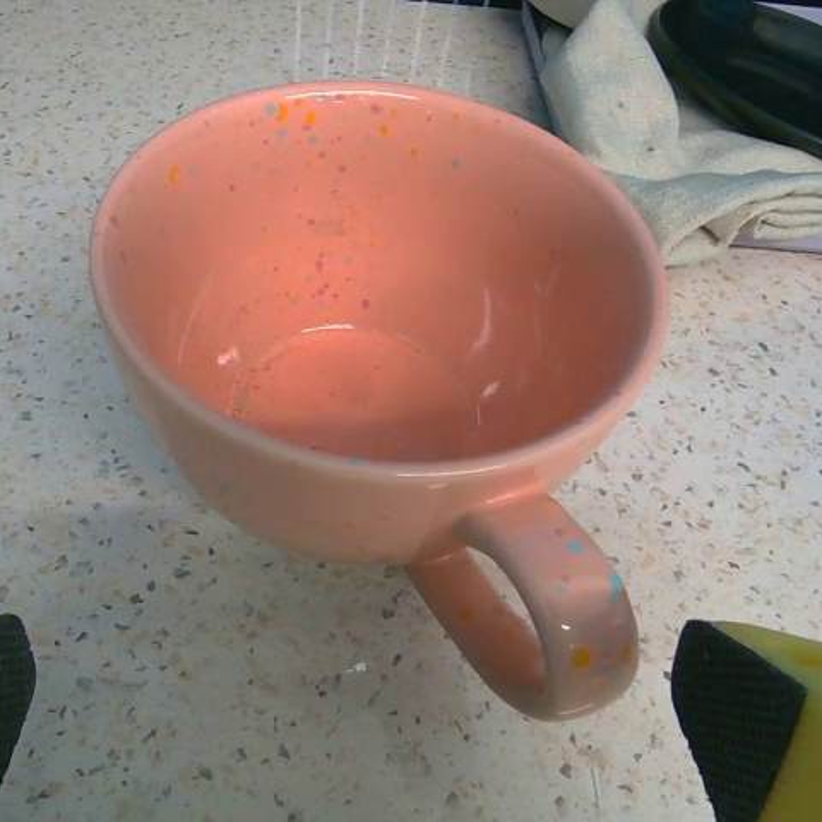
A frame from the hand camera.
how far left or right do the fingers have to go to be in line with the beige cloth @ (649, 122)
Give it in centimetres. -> 11.5 cm to the right
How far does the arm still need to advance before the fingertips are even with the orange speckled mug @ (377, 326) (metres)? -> About 0.120 m
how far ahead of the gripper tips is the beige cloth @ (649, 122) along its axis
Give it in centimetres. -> About 21.7 cm
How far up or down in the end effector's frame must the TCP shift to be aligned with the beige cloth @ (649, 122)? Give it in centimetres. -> 5.6 cm up
